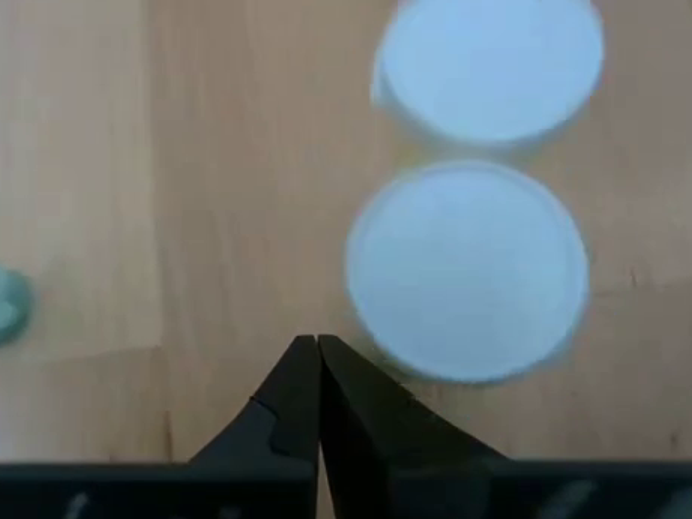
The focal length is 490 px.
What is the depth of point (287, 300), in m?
0.123
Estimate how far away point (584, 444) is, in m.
0.103
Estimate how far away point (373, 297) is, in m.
0.058
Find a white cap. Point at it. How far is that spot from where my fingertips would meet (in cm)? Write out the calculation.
Where the fingertips would meet: pixel (322, 350), depth ≈ 10.9 cm
White cap: pixel (466, 263), depth ≈ 5.6 cm
Forward = object depth − fingertip depth = 5.6 − 10.9 = -5.3 cm
Right of the fingertips ≈ 1.2 cm
Down from the fingertips ≈ -1.9 cm
Total distance = √(forward² + right² + down²) = √((-5.3)² + 1.2² + (-1.9)²) = 5.8 cm
